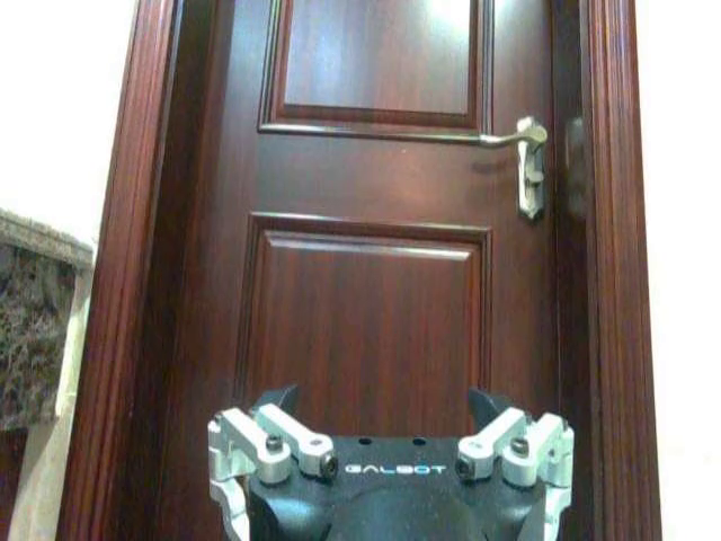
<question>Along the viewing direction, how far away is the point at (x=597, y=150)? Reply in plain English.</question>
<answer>Estimated at 58.3 cm.</answer>
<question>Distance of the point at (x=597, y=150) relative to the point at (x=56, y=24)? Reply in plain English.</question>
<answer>Best guess: 96.5 cm.</answer>
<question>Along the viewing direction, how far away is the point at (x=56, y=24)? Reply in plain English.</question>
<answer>The depth is 67.0 cm.</answer>
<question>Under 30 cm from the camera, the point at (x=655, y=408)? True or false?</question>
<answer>False</answer>
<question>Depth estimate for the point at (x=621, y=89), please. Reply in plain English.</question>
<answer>It's about 58.6 cm away.</answer>
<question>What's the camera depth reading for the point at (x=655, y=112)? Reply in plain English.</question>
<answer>Close to 60.1 cm.</answer>
